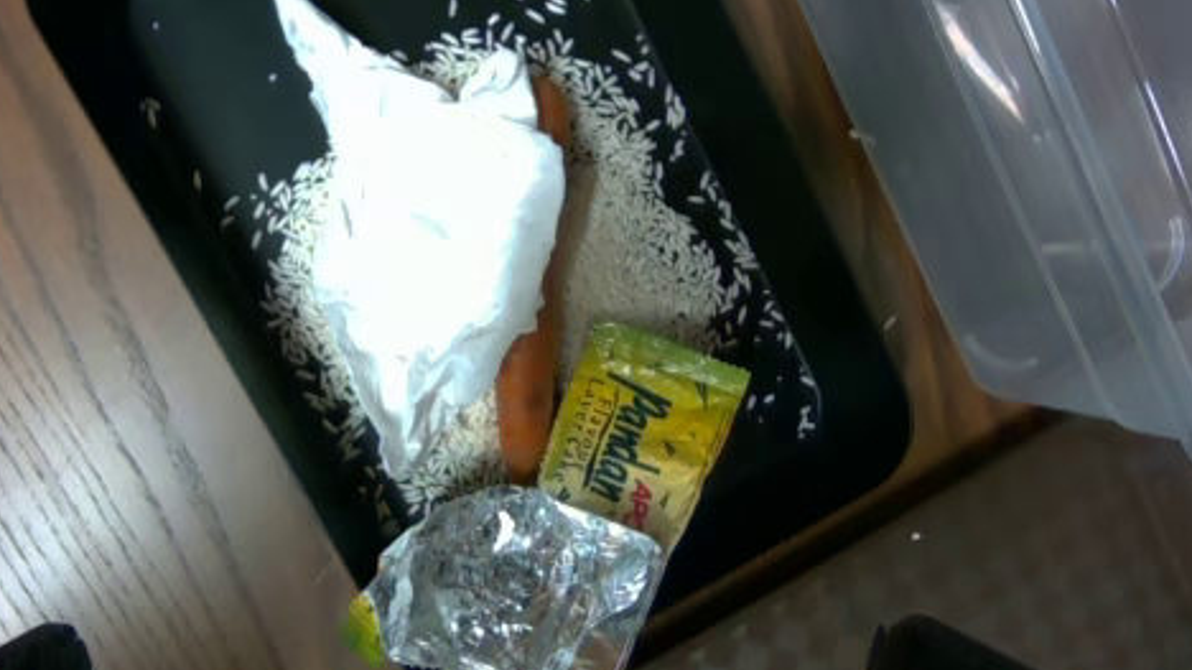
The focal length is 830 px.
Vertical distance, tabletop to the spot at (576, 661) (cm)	5.1
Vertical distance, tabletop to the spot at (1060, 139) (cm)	9.1
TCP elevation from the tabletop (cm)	19.9
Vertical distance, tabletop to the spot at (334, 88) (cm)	1.8
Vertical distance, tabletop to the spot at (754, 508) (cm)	0.0
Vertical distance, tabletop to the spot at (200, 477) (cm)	0.0
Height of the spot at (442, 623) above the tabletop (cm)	4.7
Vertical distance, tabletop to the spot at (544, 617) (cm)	4.5
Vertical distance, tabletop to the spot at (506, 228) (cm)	5.3
